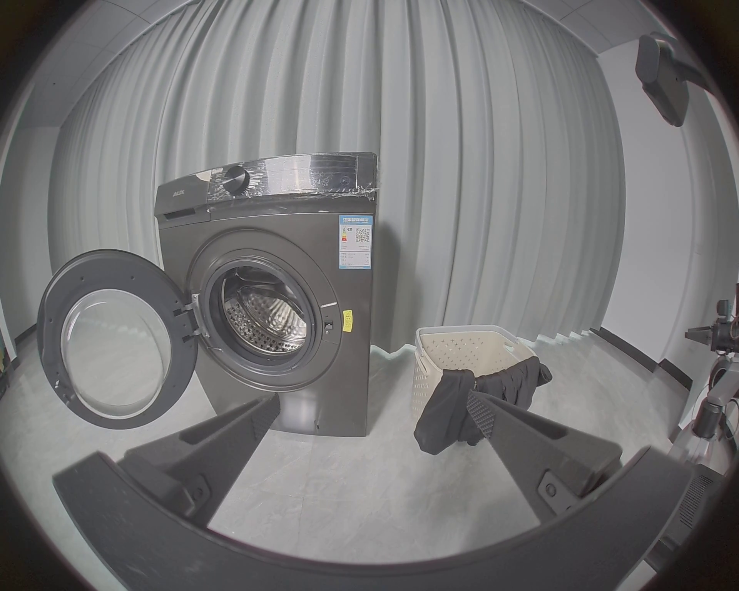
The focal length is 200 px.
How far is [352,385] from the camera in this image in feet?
1.727

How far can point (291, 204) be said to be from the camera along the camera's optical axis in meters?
0.370

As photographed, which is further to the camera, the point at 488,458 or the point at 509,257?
the point at 509,257

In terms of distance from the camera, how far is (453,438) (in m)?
0.470

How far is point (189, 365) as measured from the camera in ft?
1.413

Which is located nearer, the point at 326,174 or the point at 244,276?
the point at 326,174

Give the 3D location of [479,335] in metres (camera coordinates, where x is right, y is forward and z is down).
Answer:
(0.446, 0.735, 0.163)

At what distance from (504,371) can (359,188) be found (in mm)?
619

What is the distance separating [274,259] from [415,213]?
74.0 cm

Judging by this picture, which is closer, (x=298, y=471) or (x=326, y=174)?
(x=326, y=174)

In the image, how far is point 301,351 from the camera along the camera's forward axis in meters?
0.492

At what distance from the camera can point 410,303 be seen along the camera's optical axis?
3.539 ft

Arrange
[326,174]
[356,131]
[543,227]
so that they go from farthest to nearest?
[543,227] > [356,131] > [326,174]

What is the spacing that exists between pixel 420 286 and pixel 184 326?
1022mm

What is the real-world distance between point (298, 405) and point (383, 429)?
337 millimetres

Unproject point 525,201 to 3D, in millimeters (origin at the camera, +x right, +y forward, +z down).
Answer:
(912, 910, -546)

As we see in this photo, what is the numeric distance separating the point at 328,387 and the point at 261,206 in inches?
19.17

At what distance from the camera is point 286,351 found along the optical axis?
0.584 meters

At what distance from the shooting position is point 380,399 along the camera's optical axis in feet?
2.668

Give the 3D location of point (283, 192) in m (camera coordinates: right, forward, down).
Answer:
(-0.171, 0.356, -0.206)

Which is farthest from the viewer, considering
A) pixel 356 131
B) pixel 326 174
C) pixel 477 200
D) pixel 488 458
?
pixel 477 200

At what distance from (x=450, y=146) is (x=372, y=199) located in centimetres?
77.0

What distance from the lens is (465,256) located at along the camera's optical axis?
3.264ft
